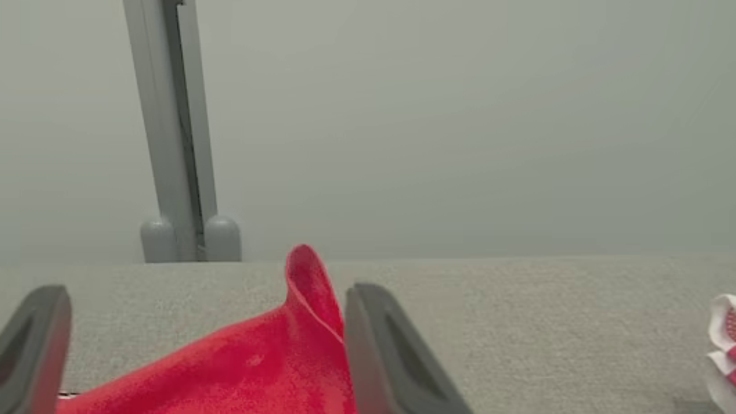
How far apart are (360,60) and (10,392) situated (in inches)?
24.97

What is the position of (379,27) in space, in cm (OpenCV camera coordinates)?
(0.7, -16.9, 67.3)

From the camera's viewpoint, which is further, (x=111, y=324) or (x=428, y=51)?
(x=428, y=51)

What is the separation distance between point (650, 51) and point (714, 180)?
0.509 feet

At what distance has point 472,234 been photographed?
30.75 inches

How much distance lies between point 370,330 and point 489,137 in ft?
2.135

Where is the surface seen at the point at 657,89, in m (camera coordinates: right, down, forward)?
(0.260, -0.108, 0.720)

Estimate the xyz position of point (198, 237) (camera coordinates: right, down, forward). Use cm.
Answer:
(-19.8, 3.4, 78.0)

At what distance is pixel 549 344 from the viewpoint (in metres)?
0.358

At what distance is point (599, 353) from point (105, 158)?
54.8 centimetres

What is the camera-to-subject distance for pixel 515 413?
0.307m

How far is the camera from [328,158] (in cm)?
73.1

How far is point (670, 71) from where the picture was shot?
0.711m

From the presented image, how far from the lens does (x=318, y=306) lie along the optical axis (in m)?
0.242

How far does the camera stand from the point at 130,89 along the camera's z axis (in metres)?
0.682

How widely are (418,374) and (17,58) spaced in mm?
698

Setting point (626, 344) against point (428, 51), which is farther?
point (428, 51)

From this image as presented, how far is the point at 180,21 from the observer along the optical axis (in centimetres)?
65.9

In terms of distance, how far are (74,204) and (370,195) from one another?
0.334 meters

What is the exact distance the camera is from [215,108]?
698mm
